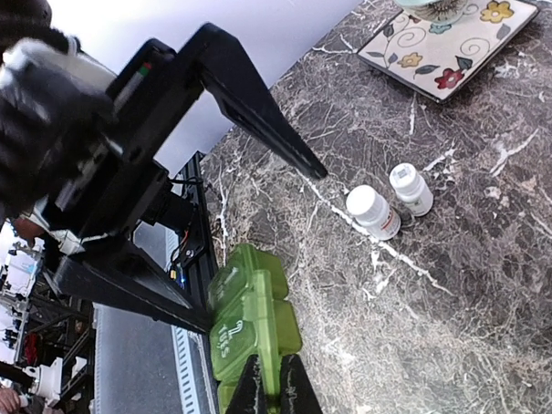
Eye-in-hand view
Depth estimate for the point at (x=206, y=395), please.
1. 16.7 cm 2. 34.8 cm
2. 34.8 cm
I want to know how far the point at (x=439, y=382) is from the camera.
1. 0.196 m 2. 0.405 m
1. 0.196 m
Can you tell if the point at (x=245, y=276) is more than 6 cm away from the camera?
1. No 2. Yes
2. Yes
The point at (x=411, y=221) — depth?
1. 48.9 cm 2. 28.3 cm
2. 28.3 cm
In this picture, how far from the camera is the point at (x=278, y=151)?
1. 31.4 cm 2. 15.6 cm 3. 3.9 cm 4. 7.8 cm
2. 15.6 cm
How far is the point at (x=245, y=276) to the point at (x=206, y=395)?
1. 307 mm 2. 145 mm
1. 307 mm
